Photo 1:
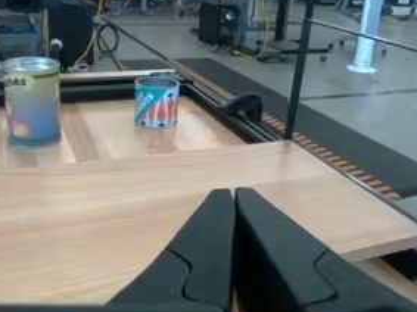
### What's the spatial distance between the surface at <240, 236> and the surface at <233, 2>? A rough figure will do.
roughly 413 centimeters

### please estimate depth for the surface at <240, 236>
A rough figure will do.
roughly 9 centimeters

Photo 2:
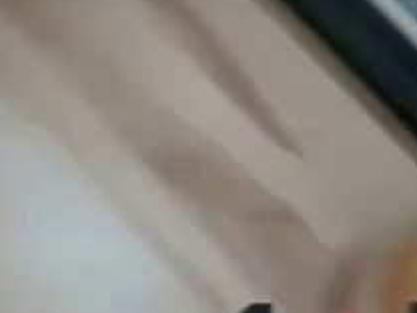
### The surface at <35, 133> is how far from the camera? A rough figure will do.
roughly 25 centimeters

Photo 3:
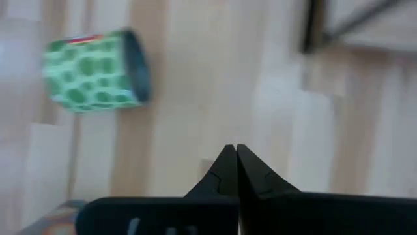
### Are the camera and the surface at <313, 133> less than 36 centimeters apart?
yes

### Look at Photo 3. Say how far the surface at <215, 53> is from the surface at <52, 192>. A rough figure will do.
roughly 22 centimeters

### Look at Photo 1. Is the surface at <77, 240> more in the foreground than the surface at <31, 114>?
yes

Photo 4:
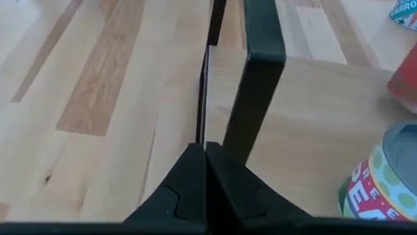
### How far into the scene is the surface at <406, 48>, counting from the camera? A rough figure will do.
roughly 47 centimeters

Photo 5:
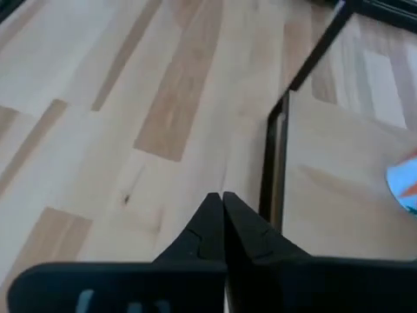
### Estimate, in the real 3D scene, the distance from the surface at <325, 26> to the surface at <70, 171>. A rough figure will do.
roughly 44 centimeters

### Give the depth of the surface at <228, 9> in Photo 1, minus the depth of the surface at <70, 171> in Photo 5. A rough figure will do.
380 centimeters

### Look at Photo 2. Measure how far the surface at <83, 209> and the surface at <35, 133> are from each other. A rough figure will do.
roughly 3 centimeters

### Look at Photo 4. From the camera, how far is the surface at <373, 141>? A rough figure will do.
roughly 27 centimeters

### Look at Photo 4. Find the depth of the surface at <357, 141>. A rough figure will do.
roughly 27 centimeters

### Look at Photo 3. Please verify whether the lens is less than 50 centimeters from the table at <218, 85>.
yes

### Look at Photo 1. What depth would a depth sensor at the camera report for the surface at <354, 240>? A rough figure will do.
roughly 37 centimeters

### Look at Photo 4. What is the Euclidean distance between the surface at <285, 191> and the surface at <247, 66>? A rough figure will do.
roughly 15 centimeters

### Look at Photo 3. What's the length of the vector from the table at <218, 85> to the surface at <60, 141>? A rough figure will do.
roughly 17 centimeters

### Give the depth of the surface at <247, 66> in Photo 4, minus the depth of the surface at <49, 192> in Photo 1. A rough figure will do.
-31 centimeters

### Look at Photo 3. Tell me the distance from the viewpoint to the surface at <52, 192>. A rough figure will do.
roughly 22 centimeters

